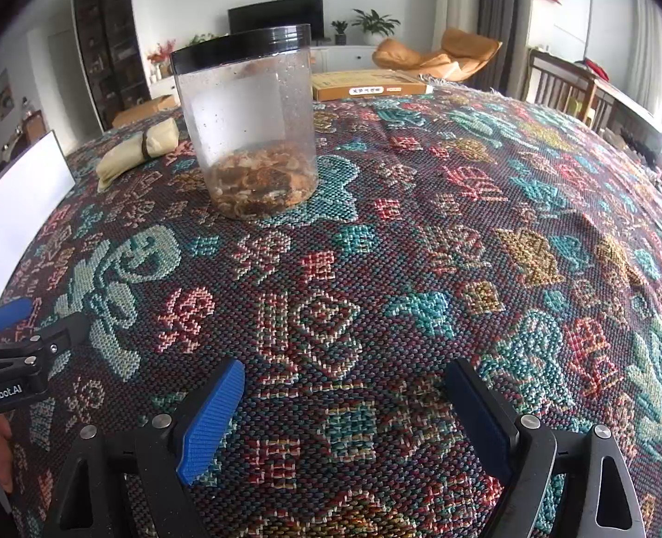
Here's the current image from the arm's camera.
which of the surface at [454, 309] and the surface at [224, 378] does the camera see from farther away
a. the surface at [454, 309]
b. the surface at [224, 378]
a.

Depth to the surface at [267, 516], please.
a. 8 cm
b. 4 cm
a.

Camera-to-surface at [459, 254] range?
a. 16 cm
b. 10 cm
a.

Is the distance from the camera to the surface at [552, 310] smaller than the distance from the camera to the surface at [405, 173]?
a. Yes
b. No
a.

